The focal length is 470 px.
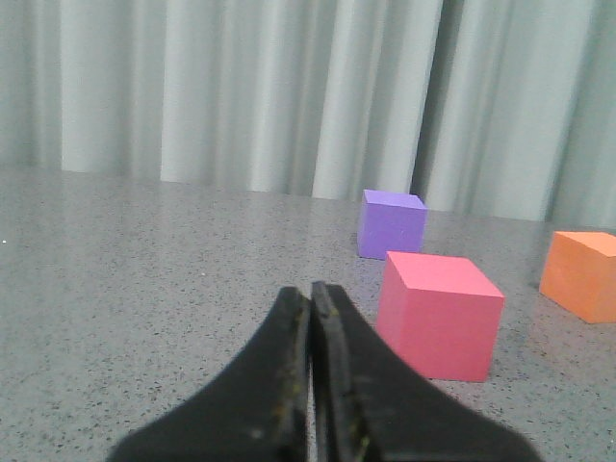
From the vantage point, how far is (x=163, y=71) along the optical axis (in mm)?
685

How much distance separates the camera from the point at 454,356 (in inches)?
11.63

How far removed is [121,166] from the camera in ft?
2.457

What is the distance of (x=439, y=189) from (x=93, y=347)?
0.560 metres

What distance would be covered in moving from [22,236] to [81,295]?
0.473ft

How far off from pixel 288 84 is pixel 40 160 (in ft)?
1.317

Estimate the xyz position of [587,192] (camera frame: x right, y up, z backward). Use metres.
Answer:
(0.439, 0.028, -0.750)

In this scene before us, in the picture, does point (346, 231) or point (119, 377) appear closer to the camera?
point (119, 377)

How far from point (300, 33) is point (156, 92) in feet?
0.757

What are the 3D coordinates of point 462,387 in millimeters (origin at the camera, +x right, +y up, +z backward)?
(95, -110, -295)

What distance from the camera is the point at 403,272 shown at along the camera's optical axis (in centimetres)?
30.4

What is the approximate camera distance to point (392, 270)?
32.0 centimetres

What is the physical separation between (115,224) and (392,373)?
48.5 cm

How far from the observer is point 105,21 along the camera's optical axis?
26.65 inches

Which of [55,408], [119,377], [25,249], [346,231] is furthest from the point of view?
[346,231]

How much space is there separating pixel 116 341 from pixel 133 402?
0.205 ft

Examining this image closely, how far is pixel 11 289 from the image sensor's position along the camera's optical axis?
13.79 inches

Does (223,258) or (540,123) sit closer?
(223,258)

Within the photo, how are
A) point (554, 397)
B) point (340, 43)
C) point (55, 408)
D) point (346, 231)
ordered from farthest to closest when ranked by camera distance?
point (340, 43) > point (346, 231) > point (554, 397) > point (55, 408)

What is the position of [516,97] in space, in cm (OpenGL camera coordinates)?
(30.9, 16.7, -70.8)

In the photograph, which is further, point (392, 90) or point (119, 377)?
point (392, 90)

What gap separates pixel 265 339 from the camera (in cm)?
9.1

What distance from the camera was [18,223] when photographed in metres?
0.481
